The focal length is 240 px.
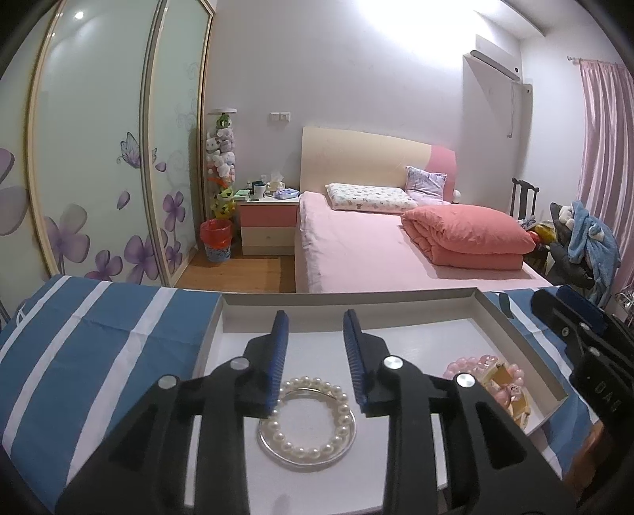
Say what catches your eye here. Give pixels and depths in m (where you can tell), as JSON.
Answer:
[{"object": "striped cloth", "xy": [86, 337]}, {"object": "clear bangle", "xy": [265, 440]}, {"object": "pink bracelet", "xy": [468, 366]}, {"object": "nightstand", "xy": [269, 222], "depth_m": 1.790}, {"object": "white shallow tray", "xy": [348, 302], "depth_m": 0.259}, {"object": "white pearl bracelet", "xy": [308, 420]}]

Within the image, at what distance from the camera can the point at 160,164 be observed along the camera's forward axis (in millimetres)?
1175

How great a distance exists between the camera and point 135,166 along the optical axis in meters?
0.956

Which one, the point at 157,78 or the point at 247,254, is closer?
the point at 157,78

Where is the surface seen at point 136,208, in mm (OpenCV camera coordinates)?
(-962, -267, 1026)

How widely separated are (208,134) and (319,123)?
0.907 meters

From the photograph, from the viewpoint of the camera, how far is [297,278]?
4.389ft

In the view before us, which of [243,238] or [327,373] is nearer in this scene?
[327,373]

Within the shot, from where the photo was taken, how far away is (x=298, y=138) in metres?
1.842

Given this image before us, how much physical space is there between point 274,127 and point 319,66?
67.7 cm

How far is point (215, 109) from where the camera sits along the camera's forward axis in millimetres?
1627

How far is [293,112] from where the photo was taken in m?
1.739

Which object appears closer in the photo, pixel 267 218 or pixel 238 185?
pixel 267 218

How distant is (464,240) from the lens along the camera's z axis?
0.963 meters

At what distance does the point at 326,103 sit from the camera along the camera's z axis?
67.87 inches

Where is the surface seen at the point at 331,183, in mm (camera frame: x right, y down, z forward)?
(125, -608, 1907)

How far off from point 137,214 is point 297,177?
132.5 cm

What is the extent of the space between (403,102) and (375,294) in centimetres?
217.6
